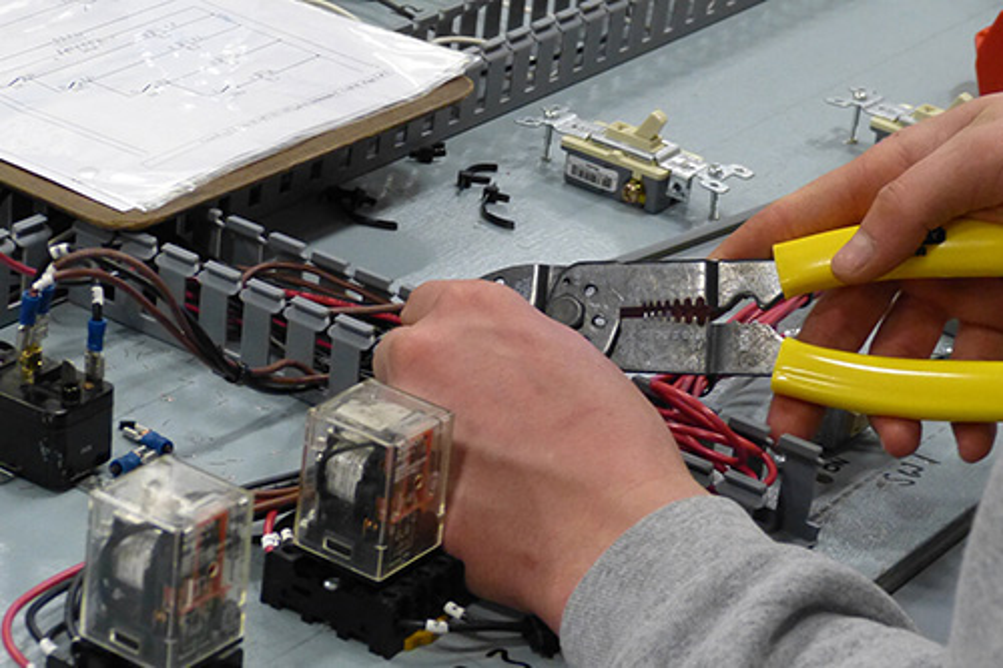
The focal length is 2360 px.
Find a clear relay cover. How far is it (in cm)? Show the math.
Location: (167, 564)
Endpoints: (149, 664), (183, 464)
Size in pixels = √((183 - 149)² + (664 - 464)²) = 203 px
True size ≈ 5.2 cm
Distance from the camera = focal length × true size / size in pixels = 2360 × 5.2 / 203 = 60.5 cm
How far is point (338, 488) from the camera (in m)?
0.65
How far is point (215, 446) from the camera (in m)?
0.73
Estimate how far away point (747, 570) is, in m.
0.58
